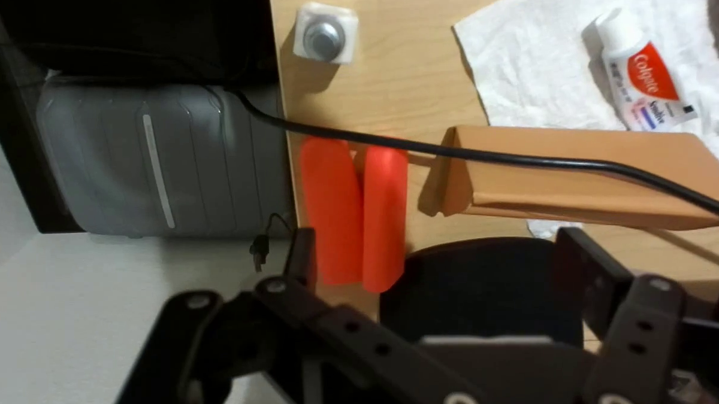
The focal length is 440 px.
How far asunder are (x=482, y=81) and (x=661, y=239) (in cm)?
19.5

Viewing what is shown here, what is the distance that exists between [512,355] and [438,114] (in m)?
0.22

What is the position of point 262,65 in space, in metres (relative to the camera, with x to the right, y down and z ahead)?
(-0.181, -0.255, 0.818)

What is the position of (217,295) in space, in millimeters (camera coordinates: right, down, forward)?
(-36, 24, 110)

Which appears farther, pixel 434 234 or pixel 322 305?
pixel 434 234

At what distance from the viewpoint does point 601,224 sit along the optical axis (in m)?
0.33

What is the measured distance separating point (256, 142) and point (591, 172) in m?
0.71

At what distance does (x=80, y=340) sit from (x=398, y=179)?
2.526 feet

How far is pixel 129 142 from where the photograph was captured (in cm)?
87.1

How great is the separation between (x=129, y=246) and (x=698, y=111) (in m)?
1.08

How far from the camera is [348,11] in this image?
0.26 m

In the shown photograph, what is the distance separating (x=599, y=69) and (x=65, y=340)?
35.73 inches

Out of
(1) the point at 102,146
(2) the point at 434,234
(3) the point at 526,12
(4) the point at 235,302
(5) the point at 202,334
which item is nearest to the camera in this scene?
(5) the point at 202,334

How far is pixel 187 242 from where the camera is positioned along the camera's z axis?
103.7 centimetres

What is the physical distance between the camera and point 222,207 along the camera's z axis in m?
0.94

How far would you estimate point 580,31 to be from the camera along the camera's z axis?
0.881 ft

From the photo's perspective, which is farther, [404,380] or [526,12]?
[526,12]

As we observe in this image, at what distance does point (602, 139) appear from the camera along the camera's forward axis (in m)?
0.28

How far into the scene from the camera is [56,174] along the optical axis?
90.8 centimetres

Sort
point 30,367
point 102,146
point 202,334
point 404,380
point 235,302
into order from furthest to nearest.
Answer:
point 102,146, point 30,367, point 235,302, point 202,334, point 404,380

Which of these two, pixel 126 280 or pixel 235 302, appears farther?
pixel 126 280

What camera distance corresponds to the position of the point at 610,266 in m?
0.13

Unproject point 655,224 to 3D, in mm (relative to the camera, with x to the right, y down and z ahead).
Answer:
(187, 14, 281)
